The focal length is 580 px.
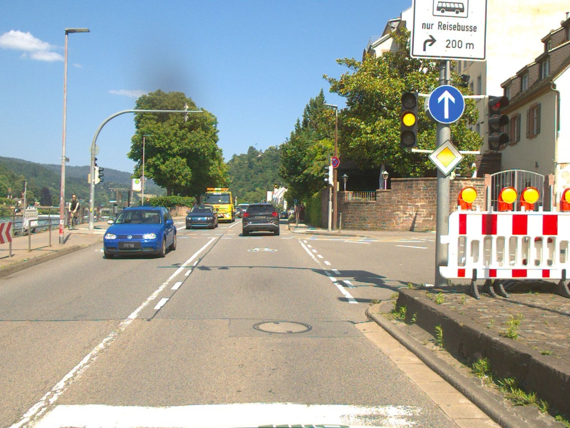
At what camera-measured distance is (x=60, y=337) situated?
21.8 ft

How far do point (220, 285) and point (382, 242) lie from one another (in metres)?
11.4

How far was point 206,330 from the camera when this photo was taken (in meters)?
7.12

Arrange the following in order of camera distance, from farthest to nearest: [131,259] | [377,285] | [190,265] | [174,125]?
[174,125], [131,259], [190,265], [377,285]

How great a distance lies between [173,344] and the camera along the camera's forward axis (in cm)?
633

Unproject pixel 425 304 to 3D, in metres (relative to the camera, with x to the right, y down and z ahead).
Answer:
(1.72, 1.05, 7.09)

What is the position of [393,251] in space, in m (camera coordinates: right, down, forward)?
(3.34, 1.11, 17.76)

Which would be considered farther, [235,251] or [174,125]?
[174,125]

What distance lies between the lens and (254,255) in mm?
16470

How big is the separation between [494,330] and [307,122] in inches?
2000

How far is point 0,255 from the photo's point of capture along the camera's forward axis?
47.6 ft

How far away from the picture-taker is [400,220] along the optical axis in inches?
1126

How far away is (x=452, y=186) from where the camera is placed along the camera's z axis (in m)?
27.8

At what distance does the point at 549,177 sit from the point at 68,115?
2164 centimetres

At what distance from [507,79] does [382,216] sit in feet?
54.2

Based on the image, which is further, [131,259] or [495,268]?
[131,259]

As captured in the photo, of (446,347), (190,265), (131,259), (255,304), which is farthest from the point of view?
(131,259)

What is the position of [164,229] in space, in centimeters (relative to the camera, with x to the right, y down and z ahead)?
(-355, 43, 1690)

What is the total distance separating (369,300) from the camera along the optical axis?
946cm

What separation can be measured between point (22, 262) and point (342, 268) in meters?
7.68

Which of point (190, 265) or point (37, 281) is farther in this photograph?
point (190, 265)

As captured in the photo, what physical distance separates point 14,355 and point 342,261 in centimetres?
1032

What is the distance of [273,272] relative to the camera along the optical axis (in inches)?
499
